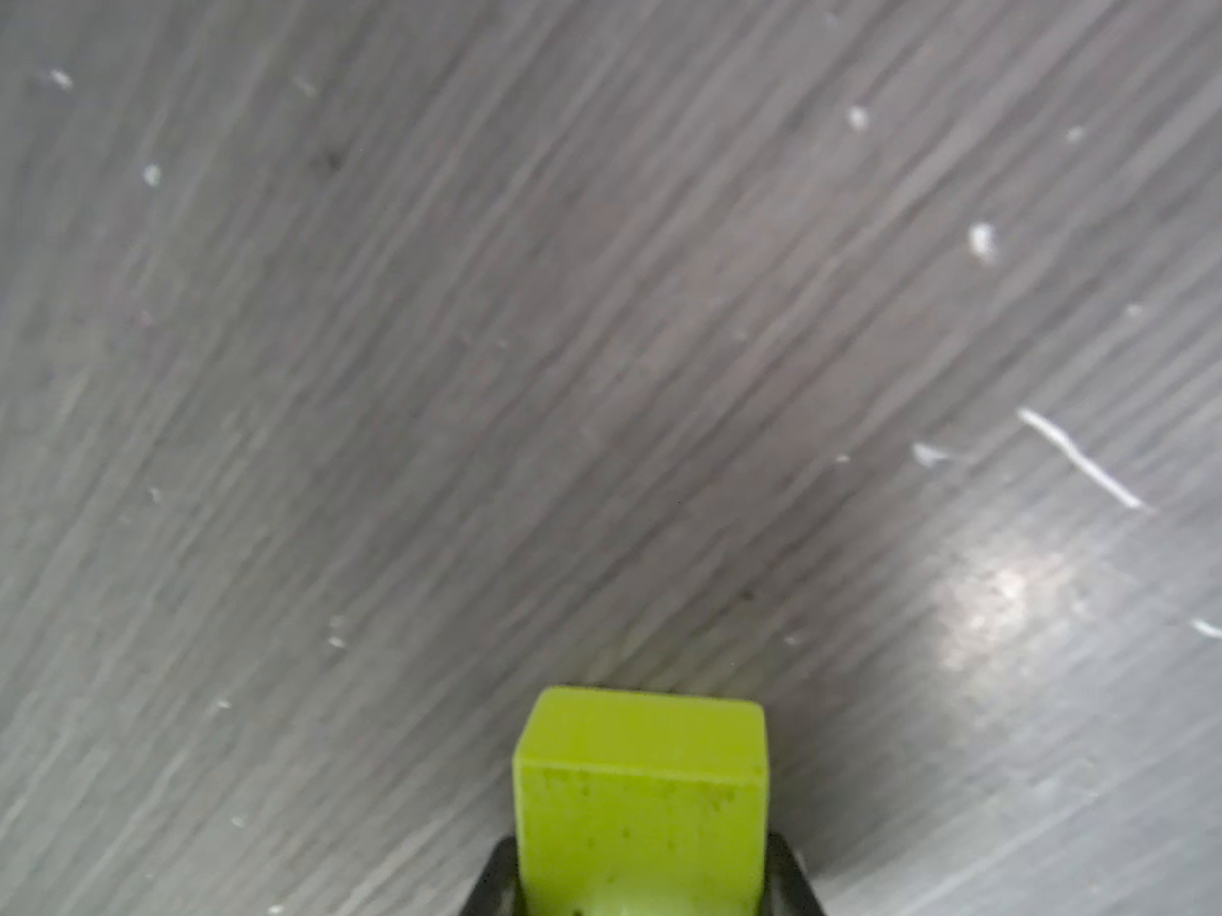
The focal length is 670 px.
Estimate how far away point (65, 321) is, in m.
0.087
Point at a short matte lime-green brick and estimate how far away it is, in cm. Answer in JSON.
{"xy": [639, 769], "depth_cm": 7.6}
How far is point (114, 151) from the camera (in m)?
0.080
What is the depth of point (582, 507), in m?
0.083
